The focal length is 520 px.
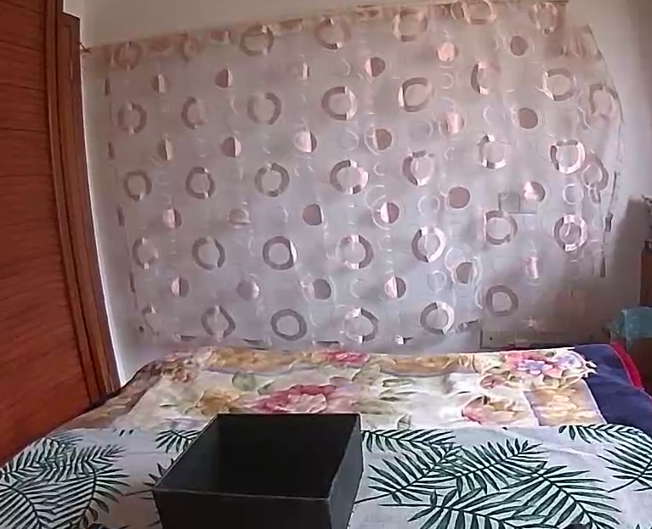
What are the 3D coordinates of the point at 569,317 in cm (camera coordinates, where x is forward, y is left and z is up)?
(208.5, -104.6, -18.9)

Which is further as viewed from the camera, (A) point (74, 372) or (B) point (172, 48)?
(B) point (172, 48)

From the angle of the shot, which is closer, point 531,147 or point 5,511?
point 5,511

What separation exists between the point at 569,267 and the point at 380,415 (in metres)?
1.310

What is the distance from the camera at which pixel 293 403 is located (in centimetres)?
128.3

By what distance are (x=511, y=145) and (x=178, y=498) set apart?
80.39 inches

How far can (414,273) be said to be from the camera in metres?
2.192

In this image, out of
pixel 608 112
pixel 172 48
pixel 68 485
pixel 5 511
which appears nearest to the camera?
pixel 5 511

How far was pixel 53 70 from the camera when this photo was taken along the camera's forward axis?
51.69 inches

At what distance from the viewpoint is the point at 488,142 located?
2061 mm

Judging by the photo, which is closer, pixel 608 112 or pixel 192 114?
pixel 608 112

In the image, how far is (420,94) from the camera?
208.1 centimetres

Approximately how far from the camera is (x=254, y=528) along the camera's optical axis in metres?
0.302

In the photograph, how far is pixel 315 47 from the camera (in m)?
2.119

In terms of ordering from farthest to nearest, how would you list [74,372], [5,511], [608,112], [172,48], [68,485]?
[172,48]
[608,112]
[74,372]
[68,485]
[5,511]

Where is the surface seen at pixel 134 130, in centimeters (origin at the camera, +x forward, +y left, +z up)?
(227.6, 87.2, 65.7)

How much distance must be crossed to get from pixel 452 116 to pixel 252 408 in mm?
1449

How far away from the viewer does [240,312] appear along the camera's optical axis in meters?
2.326

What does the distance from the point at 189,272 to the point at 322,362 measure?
1.024m

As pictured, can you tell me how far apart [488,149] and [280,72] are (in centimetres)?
92.1

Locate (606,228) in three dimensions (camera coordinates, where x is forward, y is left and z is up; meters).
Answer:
(2.017, -1.184, 0.206)

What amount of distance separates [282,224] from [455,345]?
35.63 inches

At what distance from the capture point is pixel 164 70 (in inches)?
87.41
